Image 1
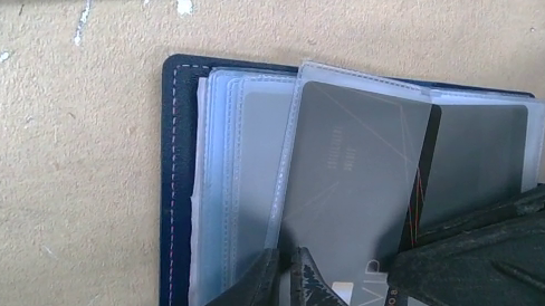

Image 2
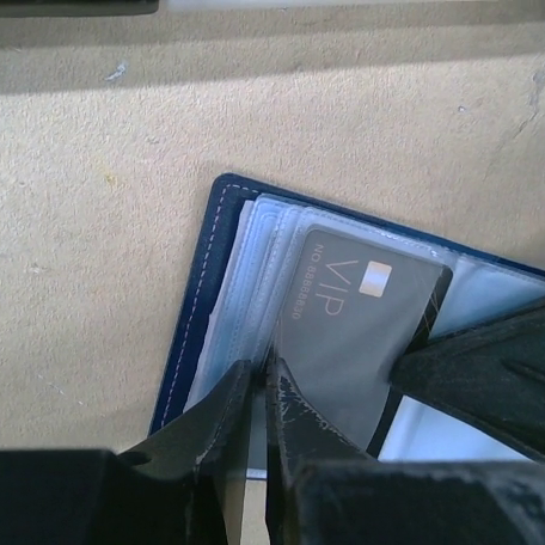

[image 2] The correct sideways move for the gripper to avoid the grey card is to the left.
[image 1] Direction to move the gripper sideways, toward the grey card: right.
